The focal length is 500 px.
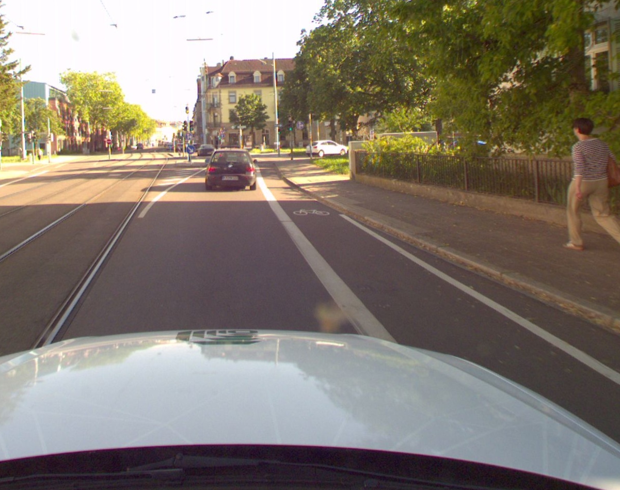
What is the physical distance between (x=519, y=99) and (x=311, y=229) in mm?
4650

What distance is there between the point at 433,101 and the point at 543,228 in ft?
15.9

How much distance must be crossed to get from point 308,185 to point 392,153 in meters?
3.37

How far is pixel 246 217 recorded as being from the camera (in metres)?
10.5

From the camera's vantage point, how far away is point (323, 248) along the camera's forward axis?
301 inches

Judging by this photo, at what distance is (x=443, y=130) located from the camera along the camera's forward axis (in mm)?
12413

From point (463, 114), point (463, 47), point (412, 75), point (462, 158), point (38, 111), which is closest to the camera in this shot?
point (463, 47)

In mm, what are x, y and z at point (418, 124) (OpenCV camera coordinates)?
(4513, -5109, 22029)

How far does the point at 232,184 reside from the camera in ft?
51.1

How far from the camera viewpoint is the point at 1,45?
30.0 m

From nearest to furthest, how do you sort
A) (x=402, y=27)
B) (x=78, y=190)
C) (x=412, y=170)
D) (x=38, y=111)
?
(x=402, y=27) < (x=412, y=170) < (x=78, y=190) < (x=38, y=111)

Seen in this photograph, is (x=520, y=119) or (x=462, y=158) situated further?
(x=462, y=158)

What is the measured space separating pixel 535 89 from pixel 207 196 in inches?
340

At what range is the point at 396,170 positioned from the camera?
15152 mm

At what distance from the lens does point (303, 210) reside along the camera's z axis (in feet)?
38.0

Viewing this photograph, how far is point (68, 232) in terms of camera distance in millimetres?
8433

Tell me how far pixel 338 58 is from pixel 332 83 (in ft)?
11.9

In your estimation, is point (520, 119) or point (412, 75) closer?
point (520, 119)

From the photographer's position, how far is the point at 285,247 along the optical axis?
759 centimetres

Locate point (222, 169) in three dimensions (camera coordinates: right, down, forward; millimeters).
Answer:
(-2786, -2305, 15488)

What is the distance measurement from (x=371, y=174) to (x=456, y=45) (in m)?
8.75

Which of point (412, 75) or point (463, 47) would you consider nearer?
point (463, 47)

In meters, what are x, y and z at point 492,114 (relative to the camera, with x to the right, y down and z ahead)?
(3.45, -2.54, 10.26)
